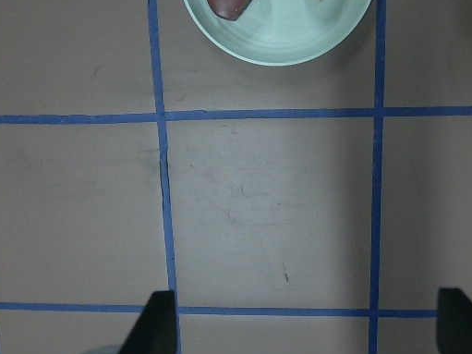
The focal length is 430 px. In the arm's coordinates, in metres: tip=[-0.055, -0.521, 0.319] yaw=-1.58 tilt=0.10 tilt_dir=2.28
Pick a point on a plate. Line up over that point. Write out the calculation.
Plate: at (287, 28)
Going straight down, the gripper lands at: (304, 147)
Offset right in the image ≈ -0.018 m
Offset up in the image ≈ 0.129 m
Image right, in the arm's axes = (cos(yaw), sin(yaw)) = (cos(-1.58), sin(-1.58)) = (-0.009, -1.000)
Image up, in the arm's axes = (-sin(yaw), cos(yaw)) = (1.000, -0.009)
Move = offset right * image right + offset up * image up = -0.018 * (-0.009, -1.000) + 0.129 * (1.000, -0.009) = (0.129, 0.017) m
New position = tip + move = (-0.055, -0.521) + (0.129, 0.017) = (0.074, -0.504) m
Length of the move = sqrt(0.129^2 + 0.017^2) = 0.130 m
Lined up to begin with (within 0.02 m)? 0.130 >= 0.02, so no
